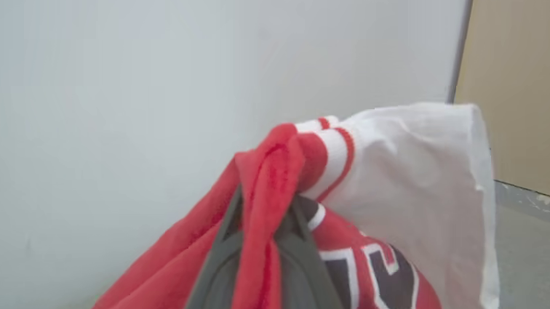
I'd like the distance from the camera to point column 7, row 303. Use mm.
Approximately 384 mm
I'd like the distance from the camera to point column 137, row 69. Use mm.
Approximately 438 mm
I'd like the distance from the camera to point column 135, row 9. Use mm.
Approximately 419 mm
